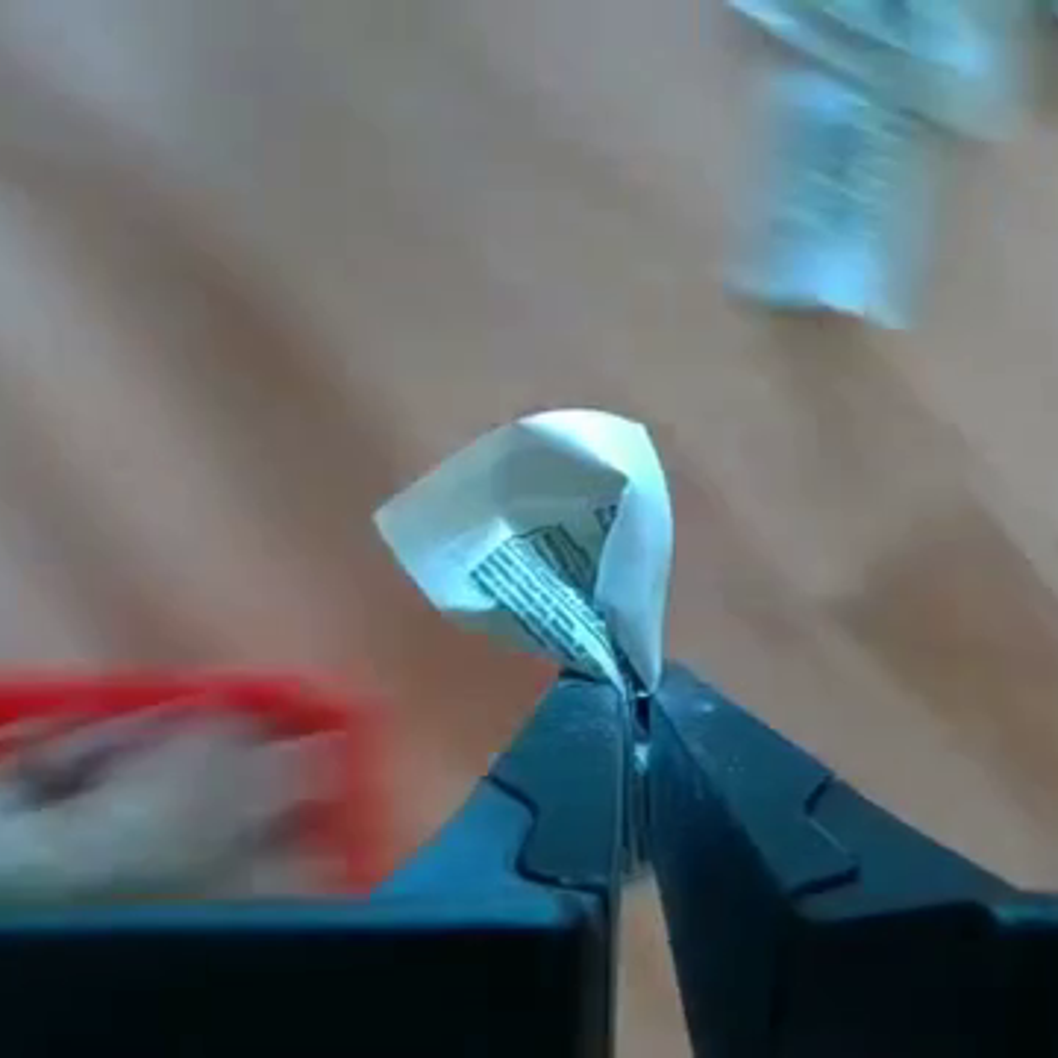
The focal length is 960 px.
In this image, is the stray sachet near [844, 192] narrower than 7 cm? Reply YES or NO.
YES
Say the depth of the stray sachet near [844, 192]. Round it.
Approx. 19 cm
